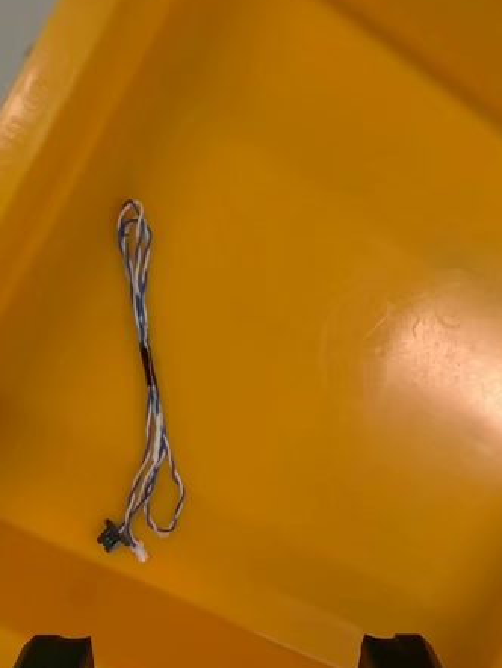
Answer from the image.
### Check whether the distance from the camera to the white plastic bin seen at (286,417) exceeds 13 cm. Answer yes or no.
not in this picture

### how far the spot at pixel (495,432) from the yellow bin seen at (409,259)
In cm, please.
9.8 cm

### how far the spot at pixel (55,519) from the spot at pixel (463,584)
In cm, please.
20.6 cm

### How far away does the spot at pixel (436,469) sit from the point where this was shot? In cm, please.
29.3 cm

